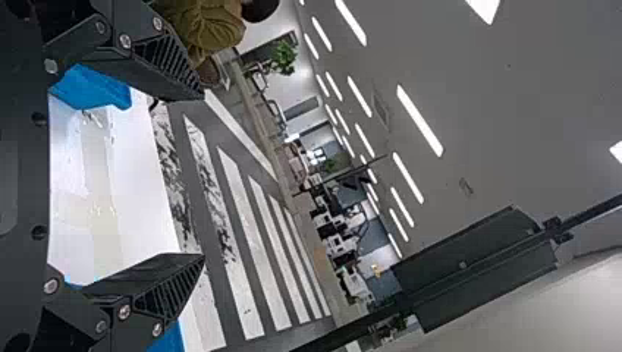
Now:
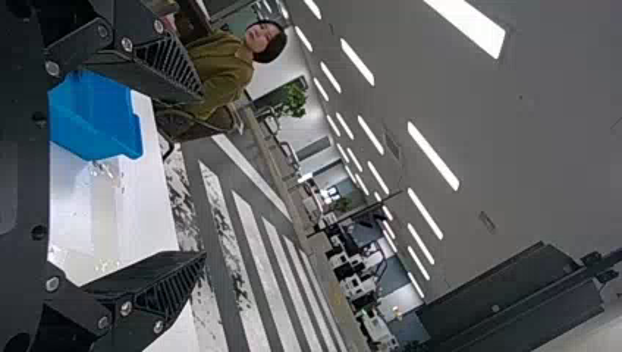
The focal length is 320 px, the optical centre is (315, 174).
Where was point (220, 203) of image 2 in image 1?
[206, 159]
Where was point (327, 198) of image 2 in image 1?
[313, 159]
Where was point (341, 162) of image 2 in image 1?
[328, 123]
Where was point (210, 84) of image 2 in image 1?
[198, 39]
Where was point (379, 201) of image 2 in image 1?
[364, 164]
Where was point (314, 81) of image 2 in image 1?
[305, 37]
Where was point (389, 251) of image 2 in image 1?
[372, 213]
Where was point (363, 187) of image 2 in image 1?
[349, 149]
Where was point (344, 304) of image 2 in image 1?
[325, 261]
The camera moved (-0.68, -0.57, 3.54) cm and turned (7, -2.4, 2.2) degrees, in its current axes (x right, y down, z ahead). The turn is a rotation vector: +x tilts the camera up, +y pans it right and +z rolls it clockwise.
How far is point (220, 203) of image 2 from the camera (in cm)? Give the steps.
Match in image 1: (206, 159)
Lens distortion: small
With the camera's turn undone = (206, 159) rotated by (-7, 2.4, -2.2) degrees = (221, 202)
Shift in x = 221 - 220 = 1 px, too small to triangulate
Depth: about 338.9 cm
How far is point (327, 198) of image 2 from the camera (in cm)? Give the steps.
Match in image 1: (313, 159)
Lens distortion: small
With the camera's turn undone = (313, 159) rotated by (-7, 2.4, -2.2) degrees = (327, 198)
Shift in x = 327 - 327 = 0 px, too small to triangulate
Depth: about 729.2 cm
